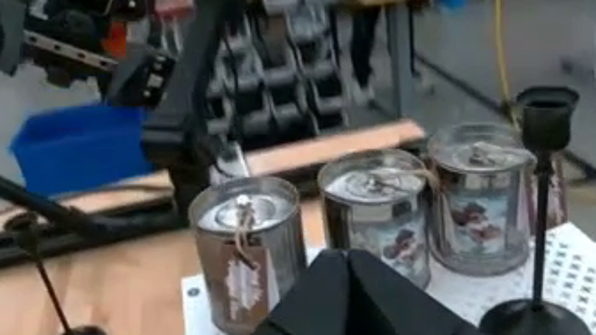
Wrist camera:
I want to know how far the cups seen at [375, 213] is from the camera. [meters] A rough figure will do. Reply in plain English. Answer: It's 0.38 meters away.
Between the surface at [314, 25] and the surface at [128, 314], how far is it in meters? A rough figure will do. Reply in plain English. Answer: The distance is about 1.87 meters.
Roughly how far is the cups seen at [375, 213] from the black holder seen at [534, 316] in the actual scene in meters? A rough figure will do. Reply in plain English. Answer: Estimated: 0.12 meters.
The surface at [220, 100] vs the black holder seen at [534, 316]: is the first one farther from the camera? Answer: Yes.
Calculate the distance from the surface at [485, 238] to the surface at [573, 195]. [meters] A rough figure will do. Reply in plain English. Answer: Close to 2.06 meters.
